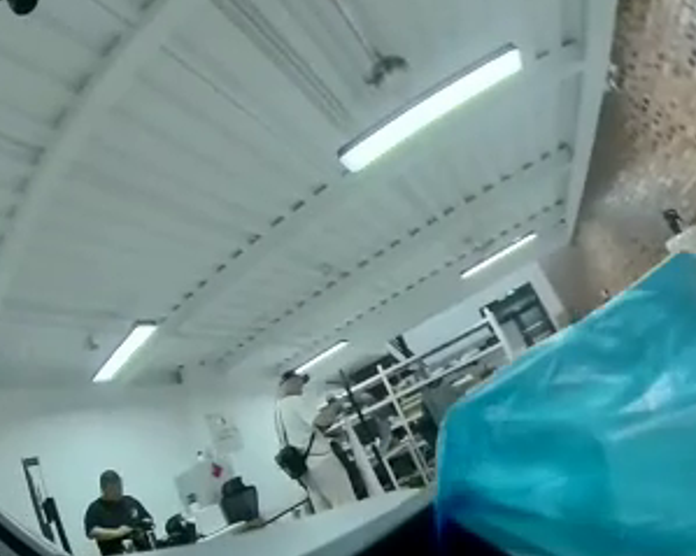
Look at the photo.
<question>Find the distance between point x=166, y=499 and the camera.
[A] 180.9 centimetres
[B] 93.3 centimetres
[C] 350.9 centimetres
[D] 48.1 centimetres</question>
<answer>[C]</answer>
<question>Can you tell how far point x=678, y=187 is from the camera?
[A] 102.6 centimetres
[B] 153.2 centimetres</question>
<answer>[B]</answer>
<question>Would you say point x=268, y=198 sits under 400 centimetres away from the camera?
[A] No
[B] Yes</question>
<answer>[B]</answer>
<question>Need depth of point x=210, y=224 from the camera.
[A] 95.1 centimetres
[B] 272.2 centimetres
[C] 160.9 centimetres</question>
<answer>[B]</answer>
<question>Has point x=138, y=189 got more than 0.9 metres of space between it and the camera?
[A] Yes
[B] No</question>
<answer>[A]</answer>
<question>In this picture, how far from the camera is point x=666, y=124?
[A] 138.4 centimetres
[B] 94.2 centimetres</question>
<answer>[A]</answer>
